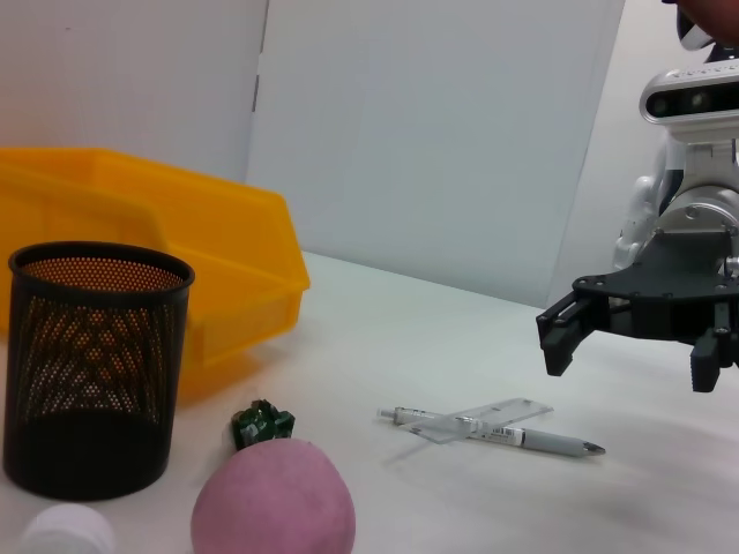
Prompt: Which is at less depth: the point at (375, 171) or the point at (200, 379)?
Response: The point at (200, 379).

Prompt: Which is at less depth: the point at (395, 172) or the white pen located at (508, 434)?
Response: The white pen located at (508, 434).

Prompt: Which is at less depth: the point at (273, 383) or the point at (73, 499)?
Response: The point at (73, 499).

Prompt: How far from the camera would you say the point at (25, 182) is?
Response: 44.4 centimetres.

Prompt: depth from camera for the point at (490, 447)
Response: 45.6 centimetres.

